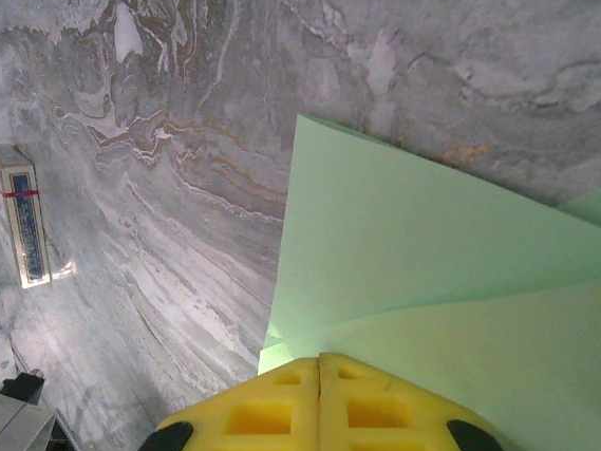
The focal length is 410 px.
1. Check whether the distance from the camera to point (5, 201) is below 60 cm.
yes
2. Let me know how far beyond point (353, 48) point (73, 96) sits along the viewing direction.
by 11.7 cm
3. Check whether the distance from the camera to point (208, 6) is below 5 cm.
no
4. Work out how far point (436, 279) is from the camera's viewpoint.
The depth is 6.9 cm.
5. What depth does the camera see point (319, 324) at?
9.4 cm or so.
